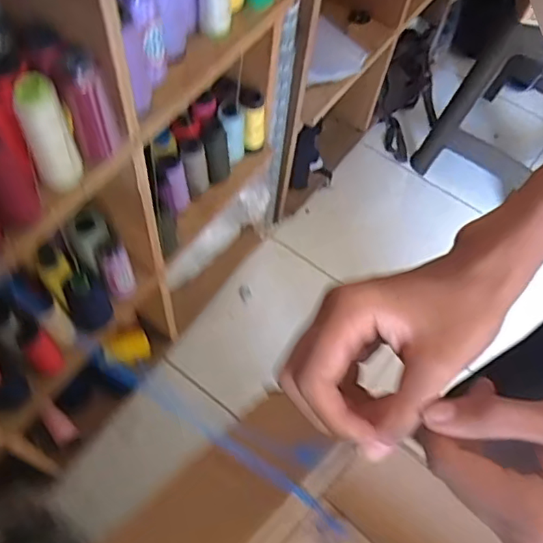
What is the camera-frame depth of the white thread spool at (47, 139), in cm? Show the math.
Edge pixels: (25, 71), (70, 190)
Physical span across the line of sight ≈ 12.3 cm
Span in the image = √((70 - 25)² + (190 - 71)²) = 127 px
Focal length ≈ 550 px
Depth = focal length · physical span / span in the image = 550 · 12.3 / 127 = 53.3 cm
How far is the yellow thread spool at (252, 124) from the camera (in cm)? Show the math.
Edge pixels: (250, 88), (257, 151)
Physical span across the line of sight ≈ 11.1 cm
Span in the image = √((257 - 250)² + (151 - 88)²) = 63 px
Depth = focal length · physical span / span in the image = 550 · 11.1 / 63 = 96.9 cm
